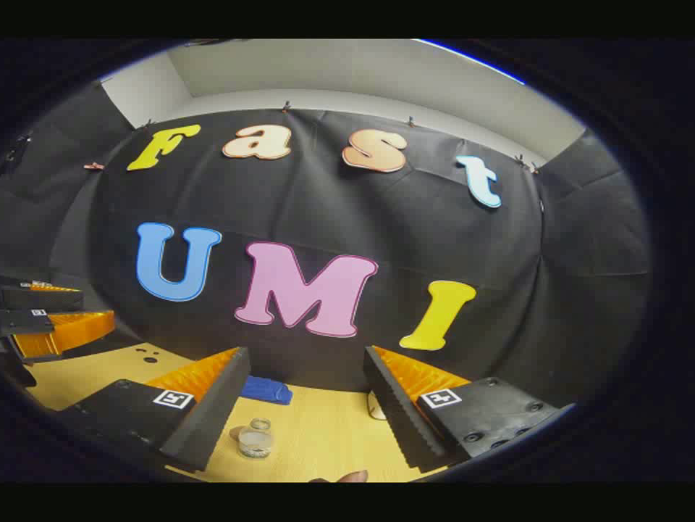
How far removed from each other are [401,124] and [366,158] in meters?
0.323

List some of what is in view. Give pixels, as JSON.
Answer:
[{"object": "small clear water bottle", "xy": [255, 438]}]

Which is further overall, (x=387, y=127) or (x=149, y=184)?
(x=387, y=127)

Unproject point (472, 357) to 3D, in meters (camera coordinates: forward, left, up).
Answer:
(0.770, -0.534, -0.433)

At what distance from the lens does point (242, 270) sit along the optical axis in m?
0.659

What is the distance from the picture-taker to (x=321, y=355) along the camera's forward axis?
2.274 ft

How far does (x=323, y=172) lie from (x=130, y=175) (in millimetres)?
746

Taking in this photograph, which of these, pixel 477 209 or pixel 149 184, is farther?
pixel 477 209

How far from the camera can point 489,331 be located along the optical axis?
784 millimetres

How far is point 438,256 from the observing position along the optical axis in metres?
0.744

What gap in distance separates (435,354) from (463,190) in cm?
70.2

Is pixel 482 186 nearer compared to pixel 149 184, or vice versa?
pixel 149 184

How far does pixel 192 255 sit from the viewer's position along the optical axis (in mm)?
620

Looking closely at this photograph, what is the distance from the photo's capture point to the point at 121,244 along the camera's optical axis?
510 mm

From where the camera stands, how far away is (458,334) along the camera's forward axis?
0.753 meters

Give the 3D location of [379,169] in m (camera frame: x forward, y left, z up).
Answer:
(0.751, -0.124, 0.363)

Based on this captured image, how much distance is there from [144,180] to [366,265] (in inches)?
33.87

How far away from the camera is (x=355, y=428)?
53.2cm
